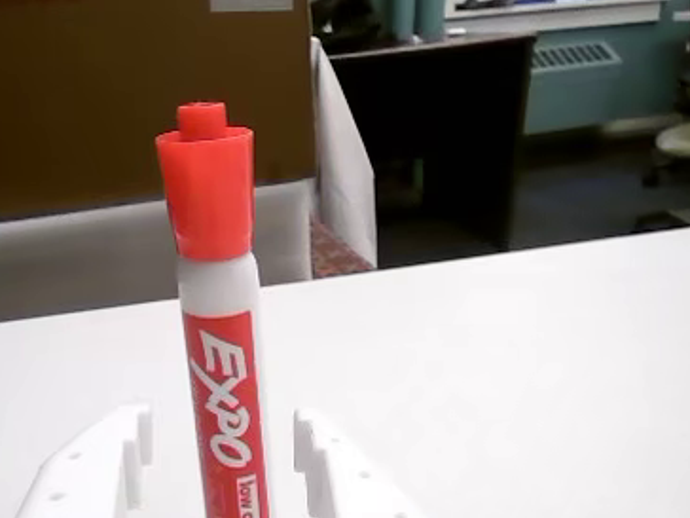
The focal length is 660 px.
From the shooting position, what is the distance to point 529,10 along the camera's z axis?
10.191 ft

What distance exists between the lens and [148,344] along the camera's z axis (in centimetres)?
29.2

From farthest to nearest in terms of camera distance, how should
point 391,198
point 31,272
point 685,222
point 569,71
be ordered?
point 569,71 → point 391,198 → point 685,222 → point 31,272

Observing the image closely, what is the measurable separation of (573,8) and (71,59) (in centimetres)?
303.5

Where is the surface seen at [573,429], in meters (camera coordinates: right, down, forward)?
(0.078, 0.059, 0.235)

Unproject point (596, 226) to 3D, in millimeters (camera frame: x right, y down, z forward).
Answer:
(936, -111, 2682)

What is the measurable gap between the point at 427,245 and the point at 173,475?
239.6 centimetres

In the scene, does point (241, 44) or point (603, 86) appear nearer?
point (241, 44)

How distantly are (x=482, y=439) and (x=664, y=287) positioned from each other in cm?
14.7

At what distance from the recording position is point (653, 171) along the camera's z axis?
3.255m

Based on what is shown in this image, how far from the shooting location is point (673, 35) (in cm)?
359.1

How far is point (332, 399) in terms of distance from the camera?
26.0cm

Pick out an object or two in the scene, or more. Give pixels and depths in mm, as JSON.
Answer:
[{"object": "red marker", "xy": [224, 376], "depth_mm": 124}, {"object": "cardboard box", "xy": [76, 63], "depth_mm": 578}]

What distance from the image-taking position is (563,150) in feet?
12.116

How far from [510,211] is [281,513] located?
7.953 ft

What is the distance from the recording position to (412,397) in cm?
25.9

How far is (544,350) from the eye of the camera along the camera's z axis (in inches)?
11.22

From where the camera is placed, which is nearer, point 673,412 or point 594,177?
point 673,412
